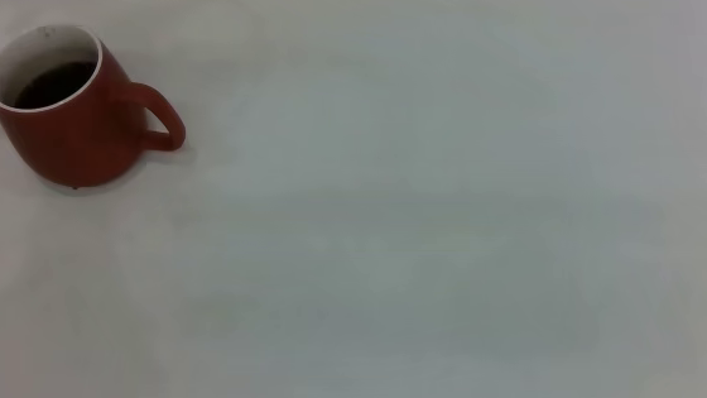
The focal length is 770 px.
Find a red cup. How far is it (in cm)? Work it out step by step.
Location: (67, 110)
Edges: (13, 143), (127, 75)
Apparent size = sqrt((127 - 13)**2 + (143 - 75)**2) = 133 px
True size ~ 8.9 cm
Distance = focal length * true size / apparent size = 770 * 8.9 / 133 = 51.5 cm
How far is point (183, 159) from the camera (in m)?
0.58
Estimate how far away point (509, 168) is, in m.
0.57
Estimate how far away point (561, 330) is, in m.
0.51
